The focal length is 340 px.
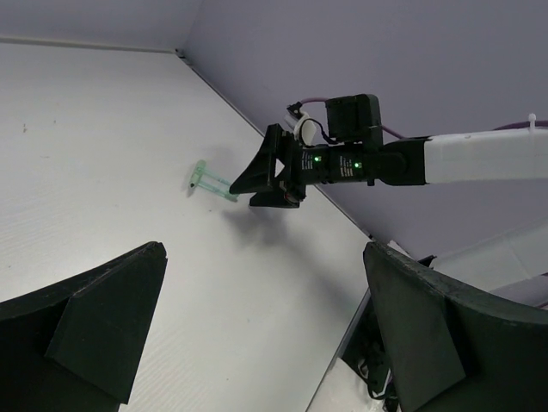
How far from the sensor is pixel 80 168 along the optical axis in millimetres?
445

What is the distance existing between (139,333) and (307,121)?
458mm

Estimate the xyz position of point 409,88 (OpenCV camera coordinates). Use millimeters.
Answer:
(267, -232, 663)

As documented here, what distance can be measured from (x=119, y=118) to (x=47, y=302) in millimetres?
539

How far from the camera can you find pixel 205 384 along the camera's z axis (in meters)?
0.348

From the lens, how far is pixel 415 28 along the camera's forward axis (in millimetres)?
624

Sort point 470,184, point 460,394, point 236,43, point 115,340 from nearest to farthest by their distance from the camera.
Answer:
point 460,394 < point 115,340 < point 470,184 < point 236,43

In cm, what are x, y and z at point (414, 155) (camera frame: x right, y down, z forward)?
(17.0, -6.1, 40.5)

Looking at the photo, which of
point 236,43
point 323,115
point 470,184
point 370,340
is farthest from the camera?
point 236,43

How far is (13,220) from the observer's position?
35.3 cm

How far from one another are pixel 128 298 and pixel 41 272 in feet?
0.943

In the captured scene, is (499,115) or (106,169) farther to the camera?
(499,115)

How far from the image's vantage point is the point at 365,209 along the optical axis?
0.791m

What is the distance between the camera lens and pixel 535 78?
562mm

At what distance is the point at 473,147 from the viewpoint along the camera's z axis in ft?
1.213

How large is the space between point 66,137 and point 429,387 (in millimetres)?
523

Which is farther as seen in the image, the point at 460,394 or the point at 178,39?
the point at 178,39

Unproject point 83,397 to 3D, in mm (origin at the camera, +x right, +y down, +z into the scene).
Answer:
(-51, 51, 89)

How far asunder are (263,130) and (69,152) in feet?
1.613

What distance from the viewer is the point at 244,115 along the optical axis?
0.835 metres

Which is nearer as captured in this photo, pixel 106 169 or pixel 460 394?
pixel 460 394

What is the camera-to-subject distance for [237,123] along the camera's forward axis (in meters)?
0.763

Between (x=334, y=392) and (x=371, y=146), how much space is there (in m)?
0.317
